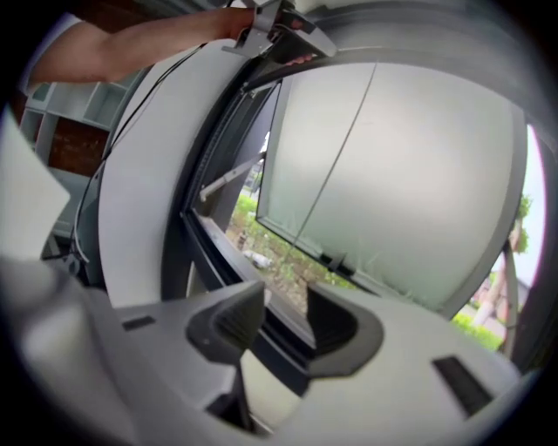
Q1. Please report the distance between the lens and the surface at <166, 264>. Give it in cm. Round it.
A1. About 40 cm from the camera.

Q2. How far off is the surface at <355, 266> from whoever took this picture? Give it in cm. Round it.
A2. 36 cm or so.

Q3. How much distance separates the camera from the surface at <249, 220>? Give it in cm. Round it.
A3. Close to 214 cm.

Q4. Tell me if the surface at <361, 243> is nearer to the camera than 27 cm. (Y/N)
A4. N.

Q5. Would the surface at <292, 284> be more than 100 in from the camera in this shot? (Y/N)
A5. N.

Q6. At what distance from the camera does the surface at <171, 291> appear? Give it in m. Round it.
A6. About 0.45 m from the camera.

